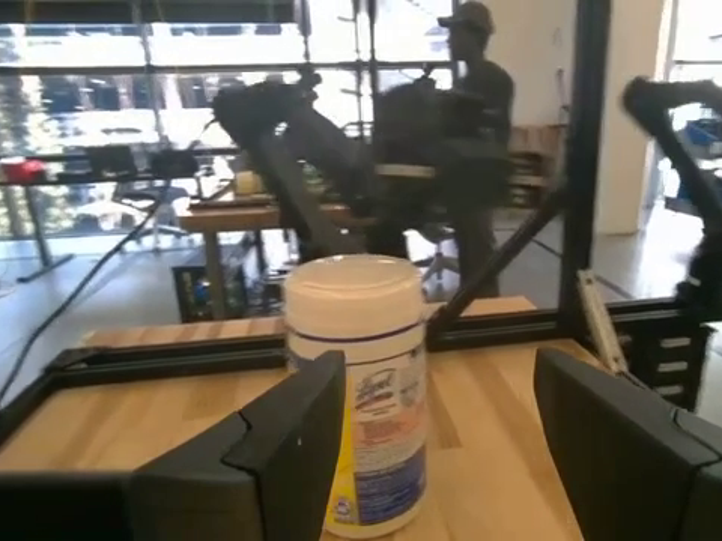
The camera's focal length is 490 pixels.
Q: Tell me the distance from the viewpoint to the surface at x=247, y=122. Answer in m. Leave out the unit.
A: 0.65
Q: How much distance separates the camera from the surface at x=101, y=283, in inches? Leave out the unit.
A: 158
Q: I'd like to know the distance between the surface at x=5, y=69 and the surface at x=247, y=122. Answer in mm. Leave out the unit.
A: 4668
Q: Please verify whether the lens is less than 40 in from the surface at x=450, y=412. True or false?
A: true
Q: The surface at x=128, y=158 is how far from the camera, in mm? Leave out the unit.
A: 4111
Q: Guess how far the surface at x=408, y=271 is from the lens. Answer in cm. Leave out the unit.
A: 37
